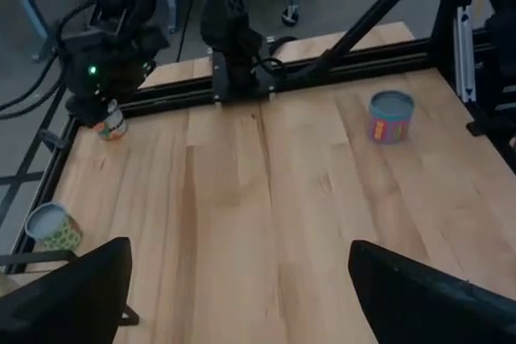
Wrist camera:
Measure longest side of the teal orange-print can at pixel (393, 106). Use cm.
8.1 centimeters
